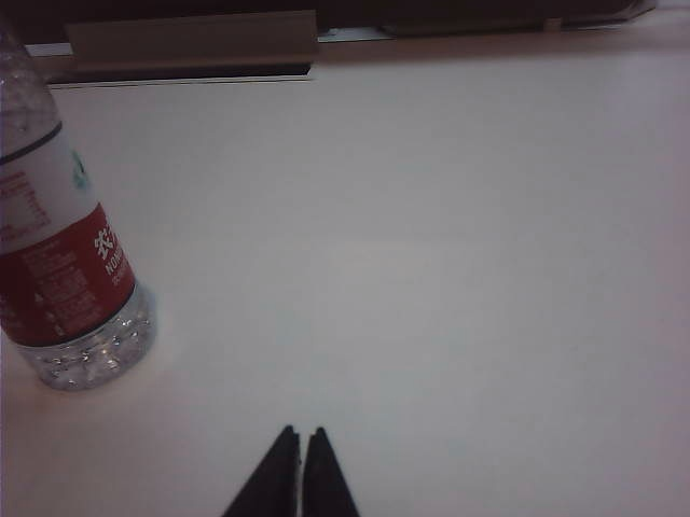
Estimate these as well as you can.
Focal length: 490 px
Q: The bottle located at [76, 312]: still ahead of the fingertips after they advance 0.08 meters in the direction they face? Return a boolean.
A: true
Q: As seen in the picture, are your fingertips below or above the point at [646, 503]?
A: above
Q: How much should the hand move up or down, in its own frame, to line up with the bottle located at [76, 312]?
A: 0.058 meters down
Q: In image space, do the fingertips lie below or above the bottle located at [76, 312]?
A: below
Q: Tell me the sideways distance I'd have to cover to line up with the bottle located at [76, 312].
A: 0.120 meters left
